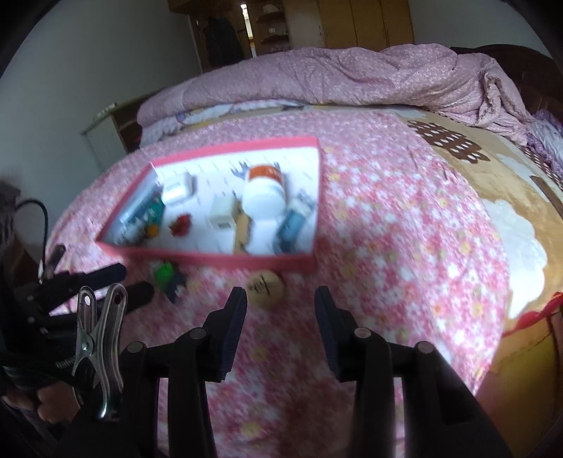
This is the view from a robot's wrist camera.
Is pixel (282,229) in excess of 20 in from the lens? Nope.
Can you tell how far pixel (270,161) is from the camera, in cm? Around 28.2 cm.
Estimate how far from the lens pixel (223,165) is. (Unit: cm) Around 29.7 cm.
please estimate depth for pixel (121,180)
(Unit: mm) Around 365 mm.
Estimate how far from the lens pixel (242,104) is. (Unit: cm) Around 67.7 cm.
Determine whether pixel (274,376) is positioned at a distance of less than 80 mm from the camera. Nope.
